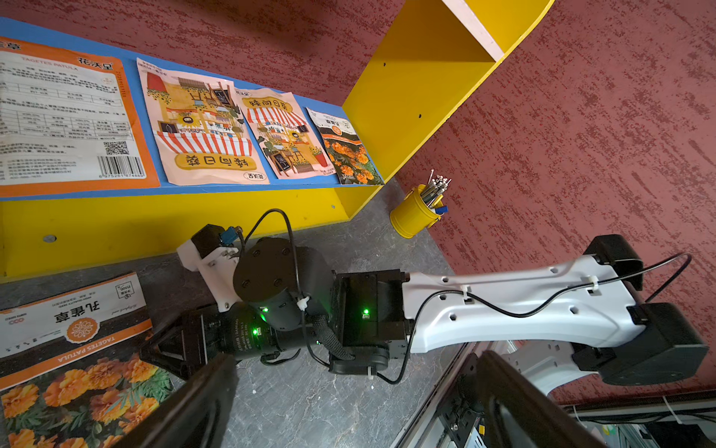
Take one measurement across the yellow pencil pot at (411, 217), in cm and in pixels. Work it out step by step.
Actual span ≈ 10.9 cm
Edge pixels: (392, 224), (426, 205)
Span in pixels = √((426 - 392)² + (224 - 205)²) = 39 px
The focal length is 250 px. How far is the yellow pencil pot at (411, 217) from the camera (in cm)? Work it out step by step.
Depth = focal length × actual span / span in pixels = 250 × 10.9 / 39 = 69.9 cm
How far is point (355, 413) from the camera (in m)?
0.39
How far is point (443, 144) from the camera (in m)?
0.79
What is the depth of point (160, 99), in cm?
30.0
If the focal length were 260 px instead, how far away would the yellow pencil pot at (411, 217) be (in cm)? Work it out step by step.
Depth = focal length × actual span / span in pixels = 260 × 10.9 / 39 = 72.7 cm
